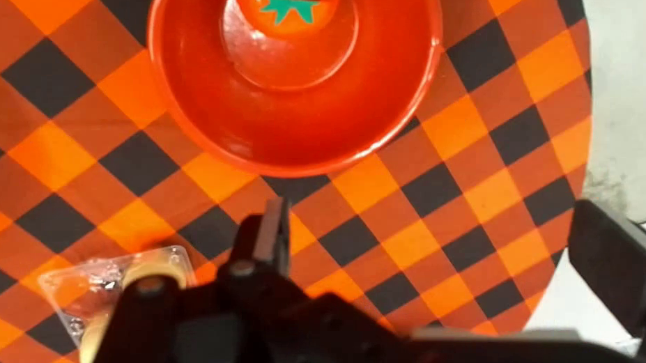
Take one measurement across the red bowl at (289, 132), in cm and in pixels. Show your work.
Real size ≈ 15.7 cm
Edge pixels: (148, 42), (440, 42)
Size in pixels = 440 − 148 = 292 px
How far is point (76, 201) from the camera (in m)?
0.369
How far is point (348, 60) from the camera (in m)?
0.336
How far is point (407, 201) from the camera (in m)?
0.410
